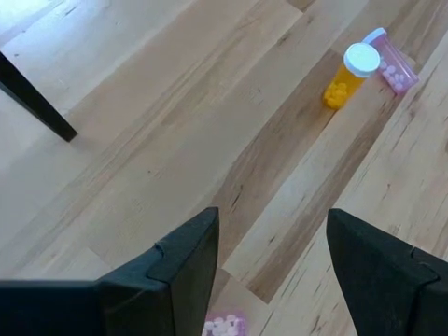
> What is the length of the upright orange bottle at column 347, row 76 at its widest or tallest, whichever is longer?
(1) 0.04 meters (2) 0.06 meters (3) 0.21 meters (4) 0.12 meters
2
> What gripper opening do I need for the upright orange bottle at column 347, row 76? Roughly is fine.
0.02 meters
